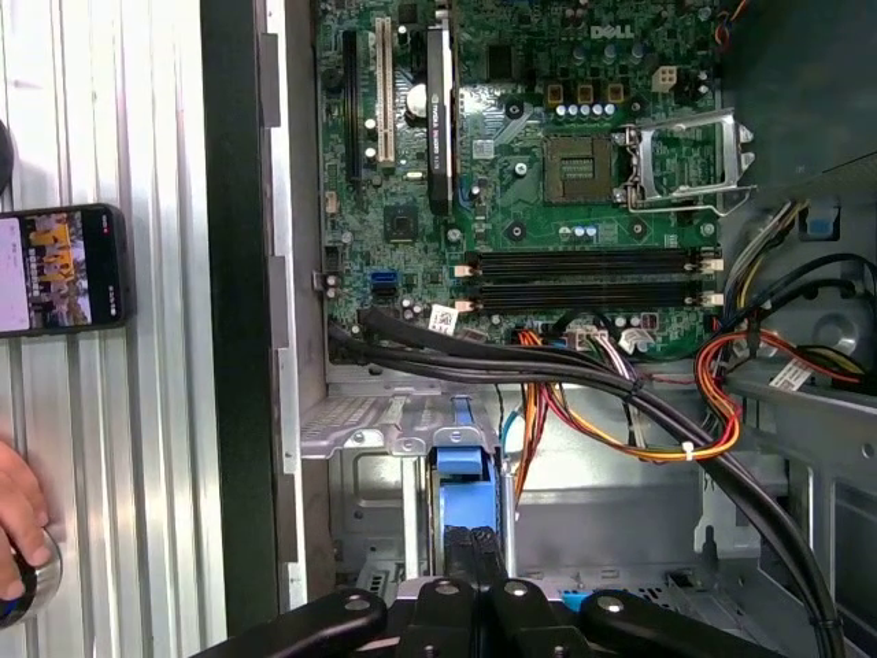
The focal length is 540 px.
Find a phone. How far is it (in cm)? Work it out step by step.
Pixel: (60, 267)
Opposite edges: (56, 208), (68, 332)
Span in the image = √((68 − 56)² + (332 − 208)²) = 125 px
True span ≈ 7.9 cm
Depth = focal length × true span / span in the image = 540 × 7.9 / 125 = 34.1 cm
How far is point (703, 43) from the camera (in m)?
0.328
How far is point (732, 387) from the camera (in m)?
0.314
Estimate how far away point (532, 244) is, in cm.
33.5
